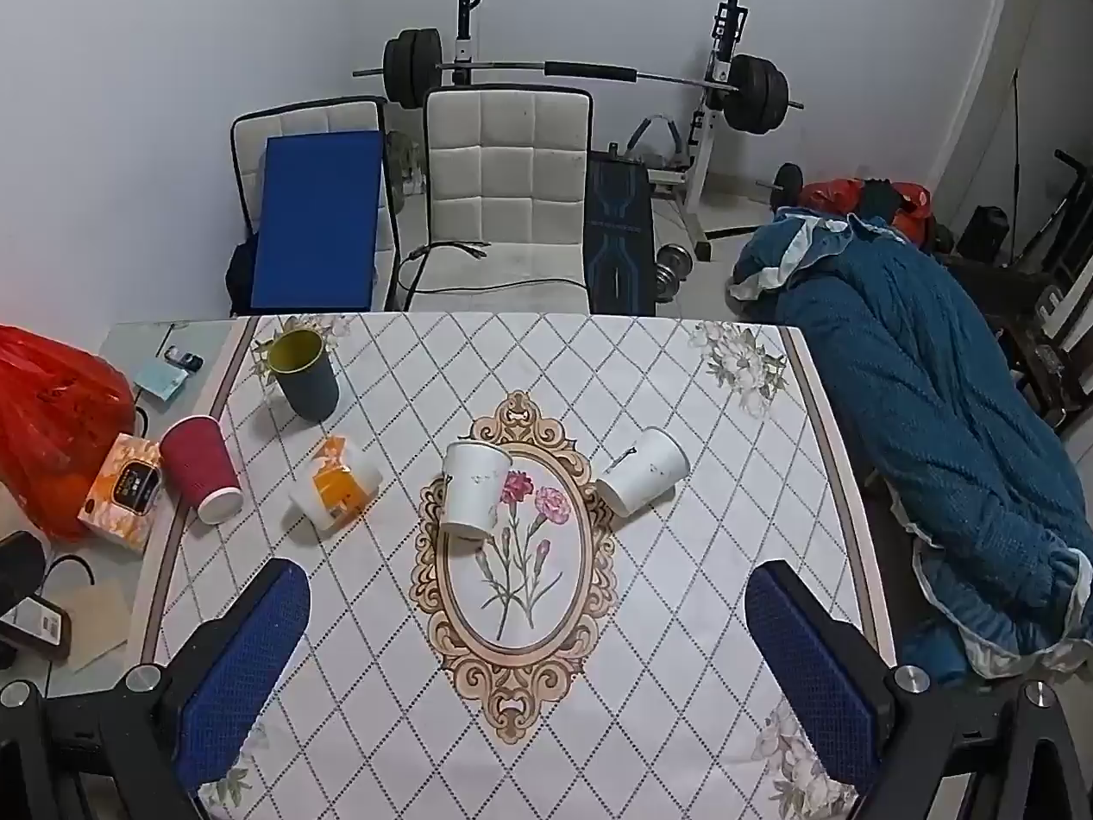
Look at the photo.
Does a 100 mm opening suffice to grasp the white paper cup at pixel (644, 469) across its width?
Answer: Yes.
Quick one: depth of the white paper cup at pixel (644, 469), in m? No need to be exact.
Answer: 0.55
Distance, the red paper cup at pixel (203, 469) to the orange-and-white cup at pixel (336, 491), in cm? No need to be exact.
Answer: 17
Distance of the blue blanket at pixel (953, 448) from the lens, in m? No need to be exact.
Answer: 1.00
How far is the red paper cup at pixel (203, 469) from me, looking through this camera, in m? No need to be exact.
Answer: 0.52
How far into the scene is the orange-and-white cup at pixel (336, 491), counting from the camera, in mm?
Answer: 517
